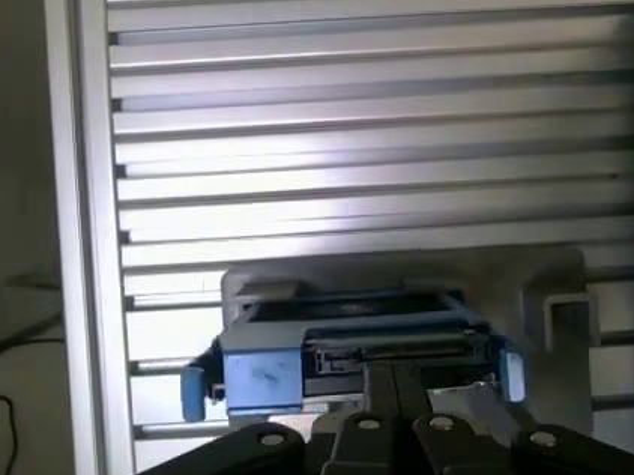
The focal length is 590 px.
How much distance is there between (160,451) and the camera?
371 millimetres

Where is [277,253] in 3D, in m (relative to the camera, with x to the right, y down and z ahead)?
(-0.023, 0.009, 0.358)

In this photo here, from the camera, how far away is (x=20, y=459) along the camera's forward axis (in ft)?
4.146

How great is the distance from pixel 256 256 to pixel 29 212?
1.014 metres

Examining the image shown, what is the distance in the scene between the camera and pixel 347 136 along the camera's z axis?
0.350m

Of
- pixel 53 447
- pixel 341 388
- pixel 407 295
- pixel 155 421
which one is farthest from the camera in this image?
pixel 53 447

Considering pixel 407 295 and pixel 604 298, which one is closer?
pixel 407 295

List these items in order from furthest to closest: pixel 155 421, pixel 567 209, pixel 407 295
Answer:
pixel 155 421
pixel 567 209
pixel 407 295

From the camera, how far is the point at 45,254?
1218 millimetres

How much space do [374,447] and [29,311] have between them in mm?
1280

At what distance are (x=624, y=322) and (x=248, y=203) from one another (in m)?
0.239

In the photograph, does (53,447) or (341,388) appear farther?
(53,447)

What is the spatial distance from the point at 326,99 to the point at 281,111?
2.8cm

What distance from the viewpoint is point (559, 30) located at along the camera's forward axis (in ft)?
1.108

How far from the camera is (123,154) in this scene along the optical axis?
0.360m

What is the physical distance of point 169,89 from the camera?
0.355 meters

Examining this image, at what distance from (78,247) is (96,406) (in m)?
0.098

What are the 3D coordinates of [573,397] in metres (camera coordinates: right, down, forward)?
(0.154, 0.096, 0.352)

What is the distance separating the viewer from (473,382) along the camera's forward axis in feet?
0.659

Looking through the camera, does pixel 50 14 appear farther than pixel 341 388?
Yes

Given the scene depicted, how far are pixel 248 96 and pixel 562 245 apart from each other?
0.686ft

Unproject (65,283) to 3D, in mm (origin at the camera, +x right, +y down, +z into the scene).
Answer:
(-152, 27, 366)

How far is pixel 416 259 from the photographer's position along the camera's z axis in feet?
1.162
